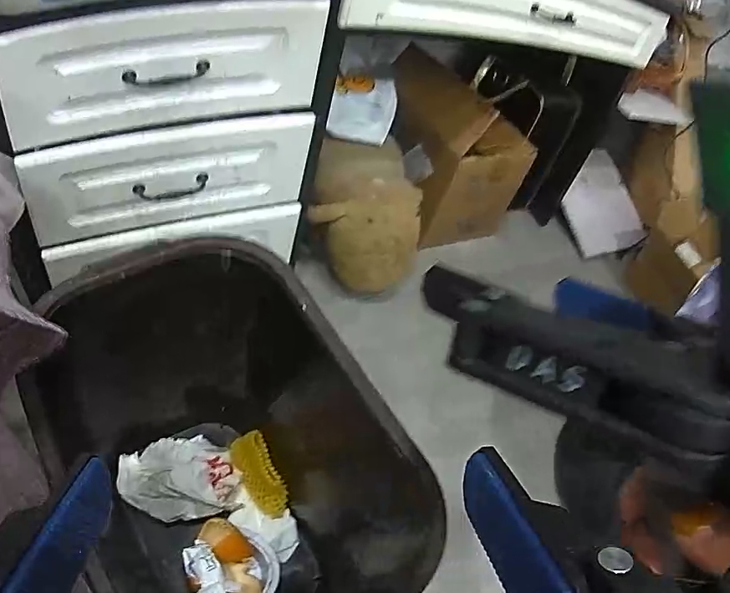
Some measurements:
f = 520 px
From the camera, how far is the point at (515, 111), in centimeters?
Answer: 115
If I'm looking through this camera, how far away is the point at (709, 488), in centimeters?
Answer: 11
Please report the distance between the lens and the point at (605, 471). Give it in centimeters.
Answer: 92
